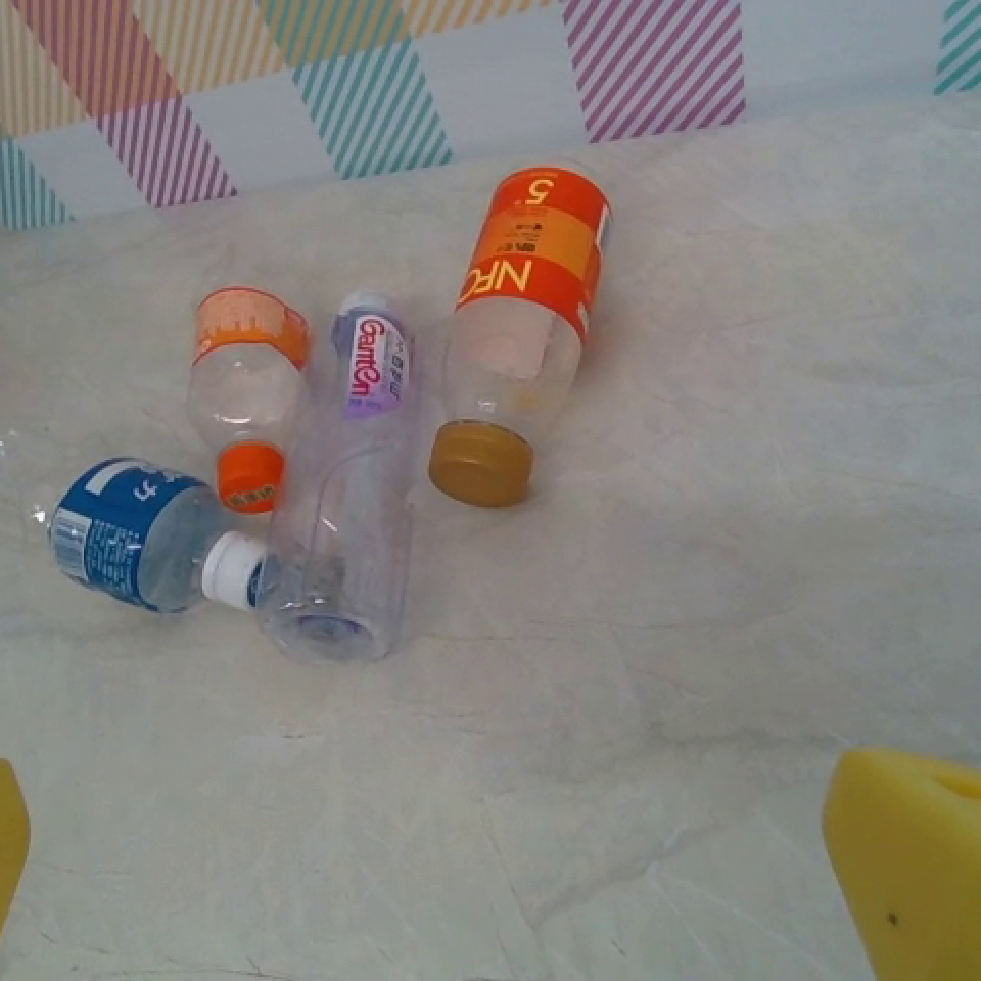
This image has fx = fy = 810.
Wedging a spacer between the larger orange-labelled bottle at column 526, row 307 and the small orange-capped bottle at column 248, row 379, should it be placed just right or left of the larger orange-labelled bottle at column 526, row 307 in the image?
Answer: left
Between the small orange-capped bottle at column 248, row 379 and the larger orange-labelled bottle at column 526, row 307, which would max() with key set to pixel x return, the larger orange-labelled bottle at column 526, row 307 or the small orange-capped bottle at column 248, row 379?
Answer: the larger orange-labelled bottle
